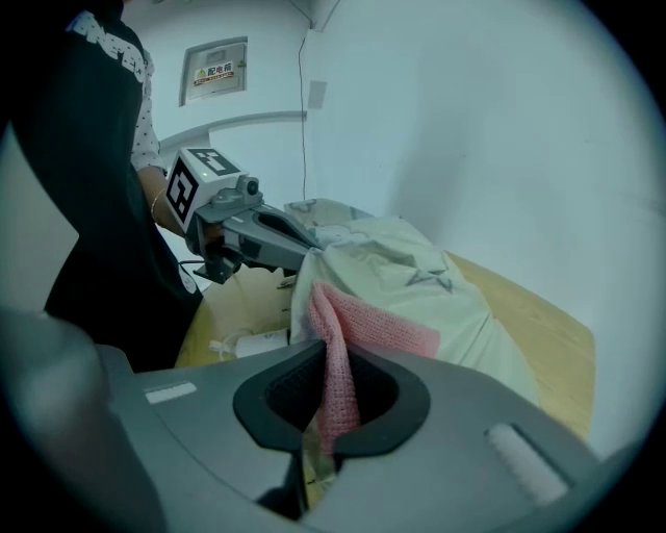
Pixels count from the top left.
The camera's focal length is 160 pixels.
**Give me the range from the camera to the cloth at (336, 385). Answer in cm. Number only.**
8.5

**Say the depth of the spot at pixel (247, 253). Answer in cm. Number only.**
15.6

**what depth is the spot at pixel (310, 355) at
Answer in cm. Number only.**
8.1

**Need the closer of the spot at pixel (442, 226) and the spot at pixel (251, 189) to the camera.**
spot at pixel (251, 189)

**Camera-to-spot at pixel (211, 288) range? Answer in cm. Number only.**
30.9

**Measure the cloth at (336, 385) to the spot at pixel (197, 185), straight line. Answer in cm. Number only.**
20.2

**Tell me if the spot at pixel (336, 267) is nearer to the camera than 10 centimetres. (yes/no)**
no

